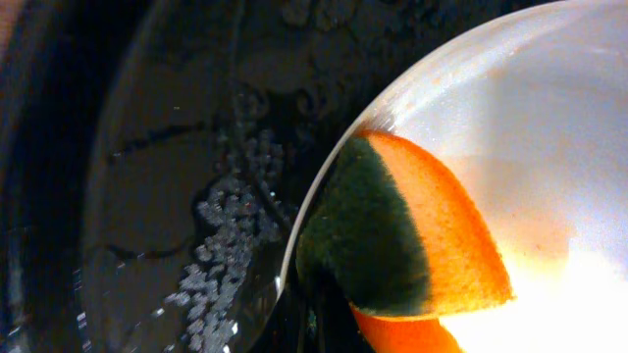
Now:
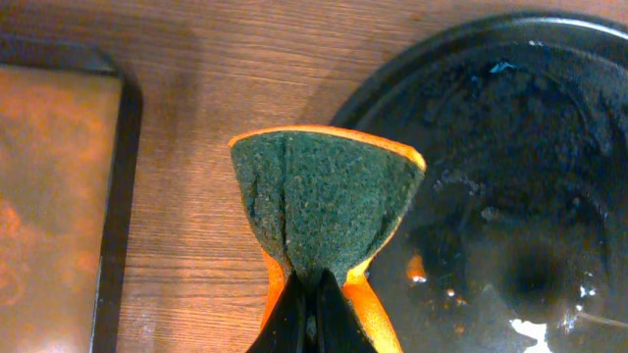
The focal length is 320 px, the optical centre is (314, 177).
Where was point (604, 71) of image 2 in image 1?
out of view
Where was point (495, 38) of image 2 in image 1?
out of view
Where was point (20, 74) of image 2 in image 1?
out of view
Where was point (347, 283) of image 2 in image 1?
moved
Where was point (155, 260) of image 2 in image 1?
out of view
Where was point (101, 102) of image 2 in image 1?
out of view
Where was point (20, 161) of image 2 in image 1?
out of view
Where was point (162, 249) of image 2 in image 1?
out of view
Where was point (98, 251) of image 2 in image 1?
out of view
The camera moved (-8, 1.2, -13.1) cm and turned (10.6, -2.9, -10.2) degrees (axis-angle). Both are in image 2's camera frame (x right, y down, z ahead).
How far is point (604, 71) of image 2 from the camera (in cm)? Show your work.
Match in image 1: out of view, so can't triangulate
Estimated depth ≈ 24.5 cm
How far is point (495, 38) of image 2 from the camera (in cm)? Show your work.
Match in image 1: out of view, so can't triangulate
Estimated depth ≈ 23.3 cm
